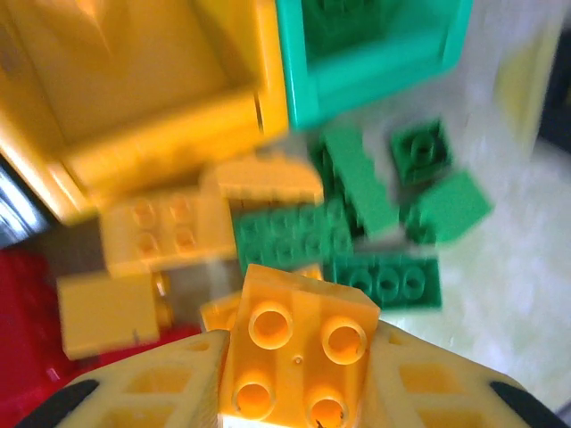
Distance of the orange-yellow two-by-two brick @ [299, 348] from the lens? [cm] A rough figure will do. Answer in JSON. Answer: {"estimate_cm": 8}
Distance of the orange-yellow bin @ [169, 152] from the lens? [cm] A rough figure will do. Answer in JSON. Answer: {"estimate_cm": 17}
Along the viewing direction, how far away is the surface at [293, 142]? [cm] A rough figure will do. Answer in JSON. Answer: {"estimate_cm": 22}
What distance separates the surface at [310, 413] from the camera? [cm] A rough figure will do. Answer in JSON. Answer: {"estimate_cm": 8}
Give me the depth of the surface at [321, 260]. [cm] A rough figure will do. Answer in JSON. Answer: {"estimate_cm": 19}
